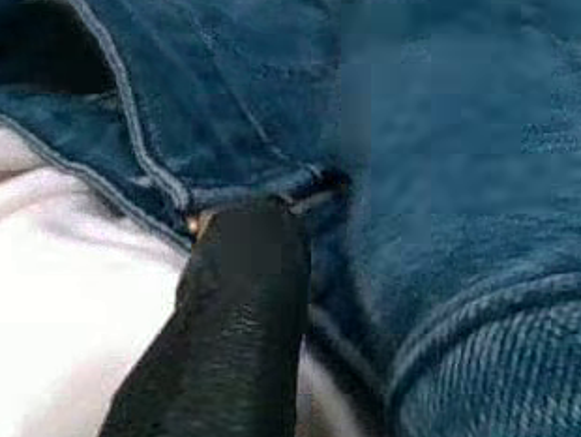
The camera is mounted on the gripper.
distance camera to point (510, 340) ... 0.073m.
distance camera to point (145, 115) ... 0.146m.
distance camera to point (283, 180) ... 0.150m.
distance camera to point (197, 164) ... 0.147m.
